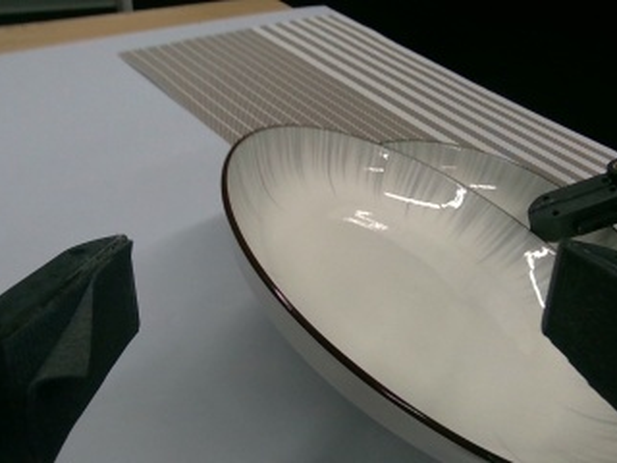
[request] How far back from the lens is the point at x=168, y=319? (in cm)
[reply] It's about 18.9 cm away.
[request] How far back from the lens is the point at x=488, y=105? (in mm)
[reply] It's 415 mm away.
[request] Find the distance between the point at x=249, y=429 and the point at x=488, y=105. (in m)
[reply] roughly 0.381 m
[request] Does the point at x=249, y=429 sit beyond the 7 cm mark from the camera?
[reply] Yes
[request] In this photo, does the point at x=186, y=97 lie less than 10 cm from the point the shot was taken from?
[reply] No
